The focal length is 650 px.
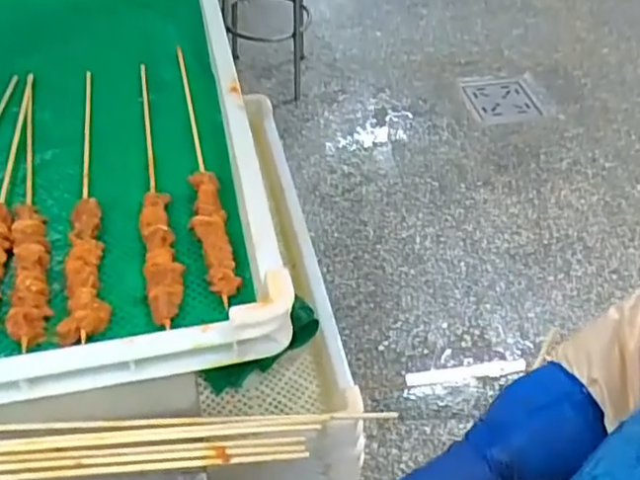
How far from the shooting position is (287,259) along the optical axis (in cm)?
108.9

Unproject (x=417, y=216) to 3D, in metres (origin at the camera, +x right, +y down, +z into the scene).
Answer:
(0.283, -0.067, 1.902)

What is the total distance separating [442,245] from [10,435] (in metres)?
1.42

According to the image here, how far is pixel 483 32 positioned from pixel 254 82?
3.771 feet

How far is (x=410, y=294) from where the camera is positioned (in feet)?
5.67

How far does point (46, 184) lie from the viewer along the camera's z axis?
768 mm

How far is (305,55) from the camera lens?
7.374 ft

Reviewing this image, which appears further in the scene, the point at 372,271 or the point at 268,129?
the point at 372,271

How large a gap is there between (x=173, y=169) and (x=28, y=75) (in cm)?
27.0

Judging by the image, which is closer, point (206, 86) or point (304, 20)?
point (206, 86)

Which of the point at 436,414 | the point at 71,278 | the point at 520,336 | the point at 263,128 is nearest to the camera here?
the point at 71,278

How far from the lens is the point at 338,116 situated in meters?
2.19

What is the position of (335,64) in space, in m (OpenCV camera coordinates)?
(0.055, -0.625, 2.334)

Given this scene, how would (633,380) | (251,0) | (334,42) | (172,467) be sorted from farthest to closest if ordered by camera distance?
(334,42) → (251,0) → (172,467) → (633,380)

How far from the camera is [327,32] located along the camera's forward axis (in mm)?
2347

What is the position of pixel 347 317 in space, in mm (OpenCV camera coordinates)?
(69, 197, 1665)

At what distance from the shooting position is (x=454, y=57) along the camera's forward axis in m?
2.54

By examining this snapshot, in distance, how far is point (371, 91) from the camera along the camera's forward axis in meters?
2.29

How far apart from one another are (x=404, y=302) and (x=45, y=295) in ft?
3.87

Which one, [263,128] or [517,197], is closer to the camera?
[263,128]

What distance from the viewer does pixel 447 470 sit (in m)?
0.45

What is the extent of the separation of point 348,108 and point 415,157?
1.012 feet

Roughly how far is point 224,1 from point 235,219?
56.27 inches
